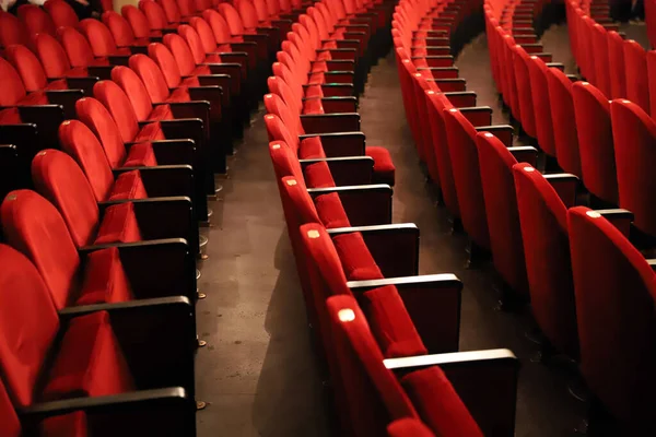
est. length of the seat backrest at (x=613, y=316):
2 feet
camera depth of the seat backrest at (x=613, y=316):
10 feet
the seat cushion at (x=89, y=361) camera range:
10 feet
